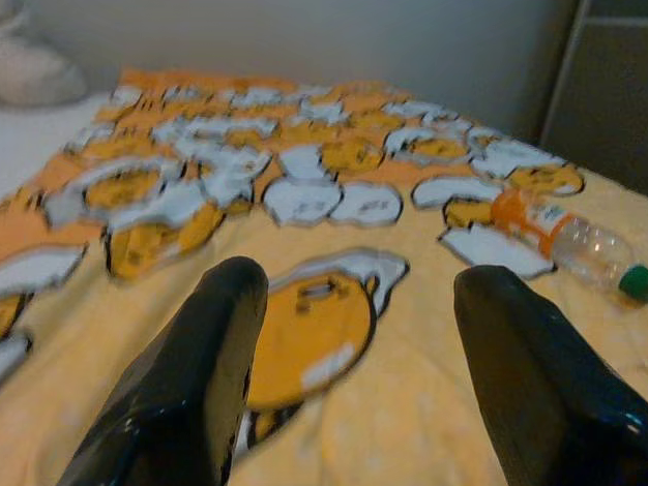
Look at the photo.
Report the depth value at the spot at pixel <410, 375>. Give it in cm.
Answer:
Its depth is about 29.3 cm.
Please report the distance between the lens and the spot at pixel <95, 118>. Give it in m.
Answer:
Its depth is about 0.894 m.
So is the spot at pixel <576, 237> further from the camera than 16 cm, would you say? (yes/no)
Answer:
yes
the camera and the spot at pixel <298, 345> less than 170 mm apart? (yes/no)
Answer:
no
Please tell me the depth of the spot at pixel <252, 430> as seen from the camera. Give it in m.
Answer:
0.258 m or so.
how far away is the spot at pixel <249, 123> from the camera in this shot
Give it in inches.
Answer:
It's 33.8 in away.
